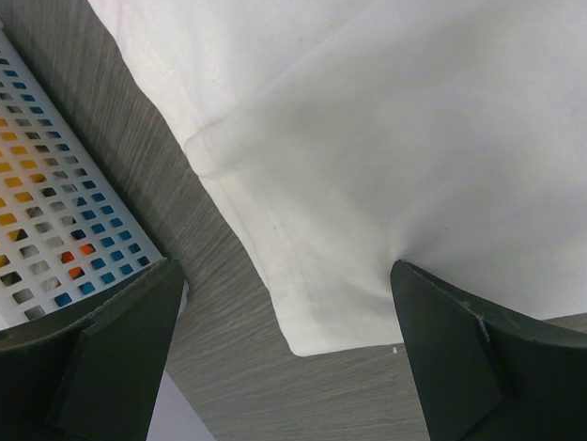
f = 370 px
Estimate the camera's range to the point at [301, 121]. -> 5.2 inches
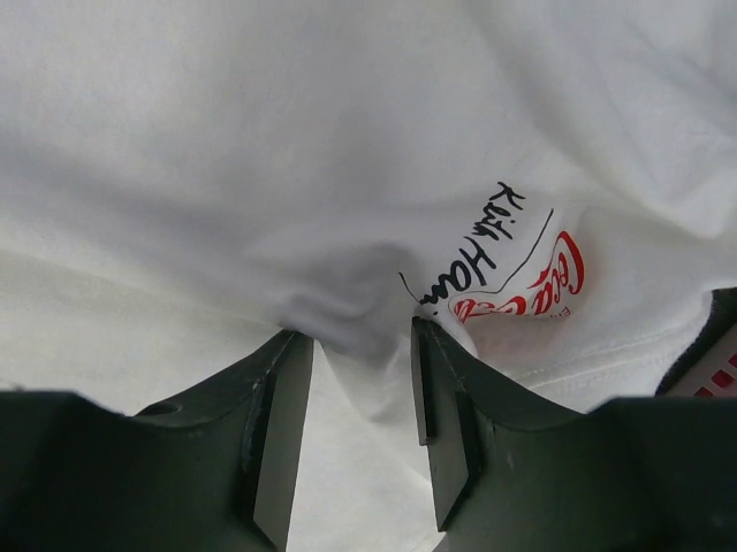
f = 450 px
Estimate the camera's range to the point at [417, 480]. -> 8.1 inches
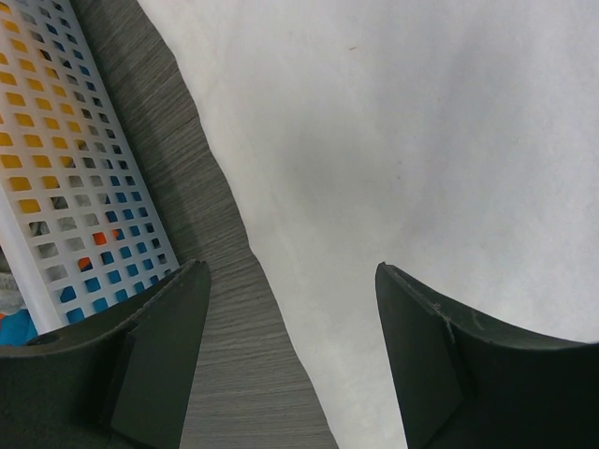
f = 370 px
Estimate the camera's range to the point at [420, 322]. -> 3.8 inches
